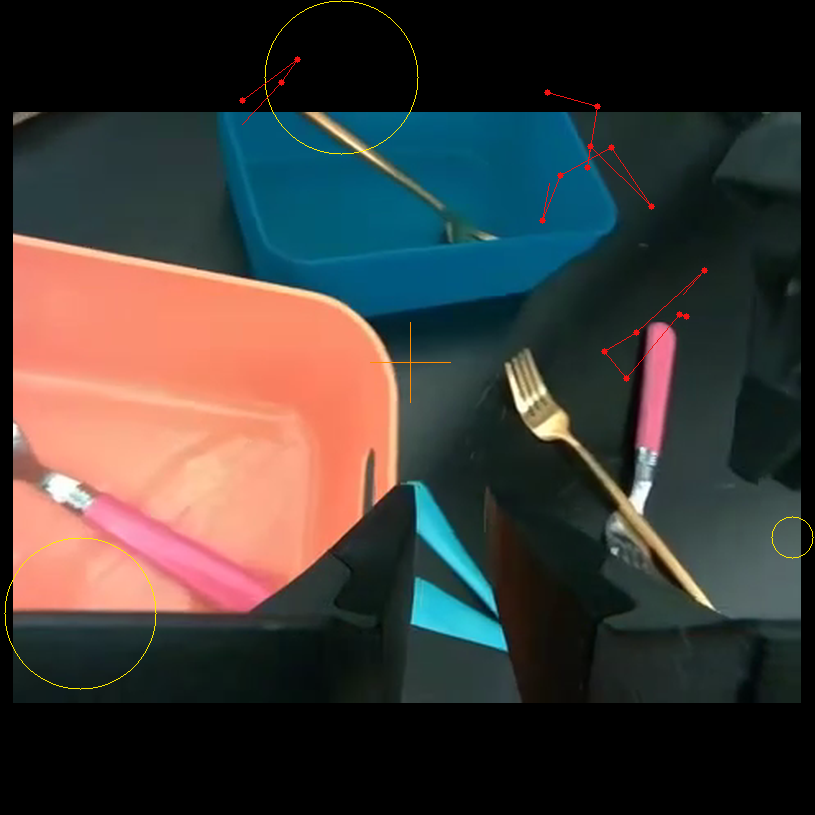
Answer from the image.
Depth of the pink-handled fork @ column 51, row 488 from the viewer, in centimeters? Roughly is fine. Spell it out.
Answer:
twenty-one centimetres
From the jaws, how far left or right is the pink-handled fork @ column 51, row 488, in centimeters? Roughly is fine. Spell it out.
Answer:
left: fifteen centimetres
